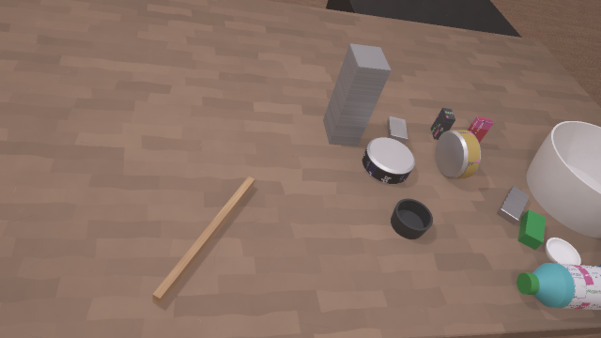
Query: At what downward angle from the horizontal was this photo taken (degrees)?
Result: 45
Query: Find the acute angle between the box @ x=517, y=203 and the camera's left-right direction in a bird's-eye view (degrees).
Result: 53
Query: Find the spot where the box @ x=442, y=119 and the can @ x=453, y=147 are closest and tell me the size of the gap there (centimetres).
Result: 3.7
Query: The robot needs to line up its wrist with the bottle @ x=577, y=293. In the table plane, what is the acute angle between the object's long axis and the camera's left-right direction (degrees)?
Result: 4
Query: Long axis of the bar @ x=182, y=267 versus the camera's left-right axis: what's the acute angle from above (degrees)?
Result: 65
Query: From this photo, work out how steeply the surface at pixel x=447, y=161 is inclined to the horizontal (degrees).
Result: 90
